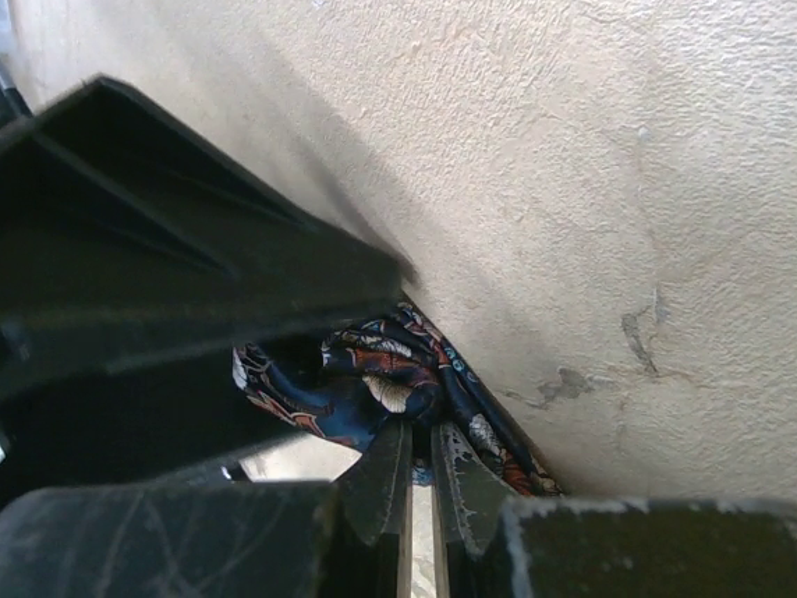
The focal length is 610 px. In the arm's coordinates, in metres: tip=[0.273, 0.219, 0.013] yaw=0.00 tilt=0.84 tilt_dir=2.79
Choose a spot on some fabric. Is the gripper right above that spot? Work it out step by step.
Fabric: pixel (372, 374)
Where the gripper would land: (456, 400)
Error right in the picture ≈ -0.020 m
Error up in the picture ≈ 0.003 m
Picture right, in the arm's axes = (cos(yaw), sin(yaw)) = (cos(0.00), sin(0.00)) = (1.000, 0.000)
Picture up, in the arm's axes = (-sin(yaw), cos(yaw)) = (0.000, 1.000)
Move = error right · picture right + error up · picture up = -0.020 · (1.000, 0.000) + 0.003 · (0.000, 1.000) = (-0.020, 0.003) m
Target = tip + move = (0.273, 0.219) + (-0.020, 0.003) = (0.253, 0.222) m
Distance to move = √((-0.020)² + 0.003²) = 0.02022 m
Lined up (within 0.02 m)? 0.02022 ≥ 0.02, so no
